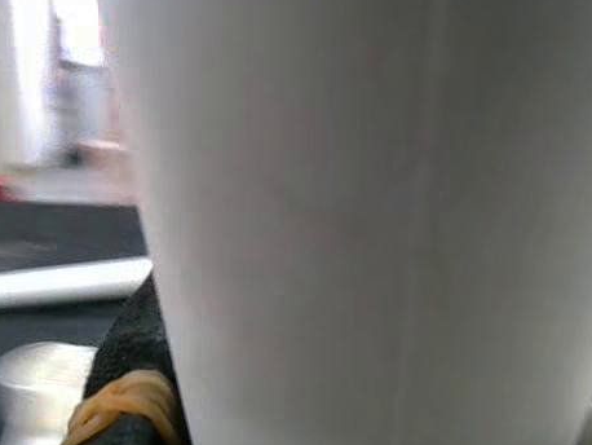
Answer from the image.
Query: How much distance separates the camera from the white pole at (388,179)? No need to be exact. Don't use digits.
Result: Forty-three millimetres.
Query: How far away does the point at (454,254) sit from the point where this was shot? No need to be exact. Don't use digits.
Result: Forty-seven millimetres.
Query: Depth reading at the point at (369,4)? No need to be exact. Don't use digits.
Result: Thirty-seven millimetres.
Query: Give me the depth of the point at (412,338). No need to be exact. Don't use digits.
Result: Fifty-one millimetres.
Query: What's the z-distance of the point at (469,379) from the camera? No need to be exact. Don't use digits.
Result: Fifty-four millimetres.
